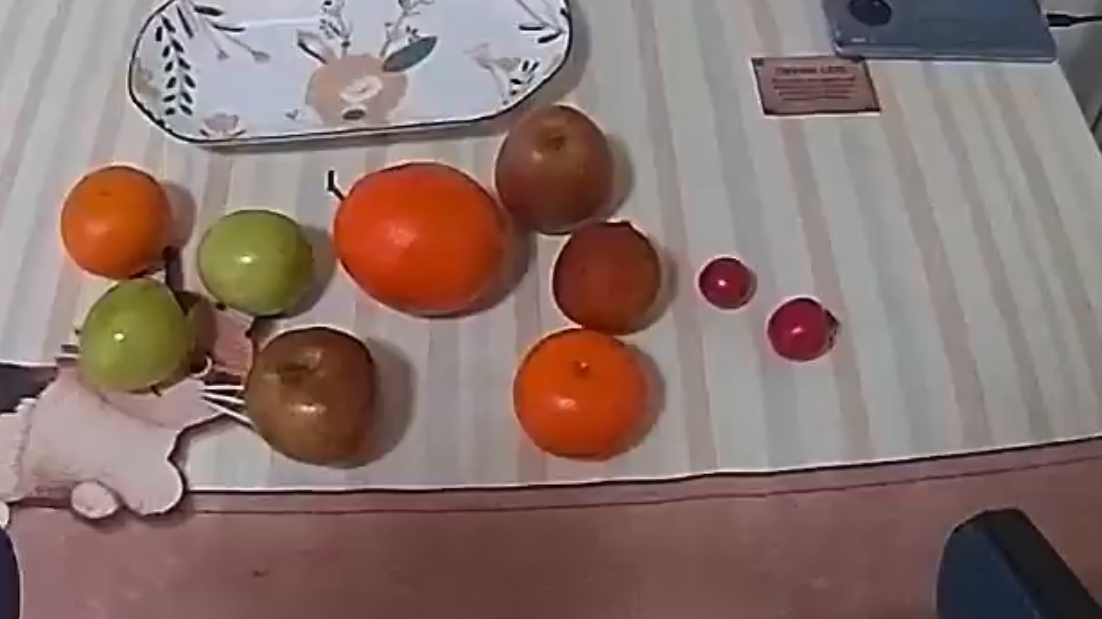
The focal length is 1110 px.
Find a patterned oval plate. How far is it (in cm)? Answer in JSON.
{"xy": [270, 54], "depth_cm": 69.0}
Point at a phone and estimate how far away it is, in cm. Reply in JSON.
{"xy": [878, 13], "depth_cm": 67.8}
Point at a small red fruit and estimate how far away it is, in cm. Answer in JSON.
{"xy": [799, 329], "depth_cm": 53.0}
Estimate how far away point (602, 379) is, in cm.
49.7
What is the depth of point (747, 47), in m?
0.674
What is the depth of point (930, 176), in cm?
60.3
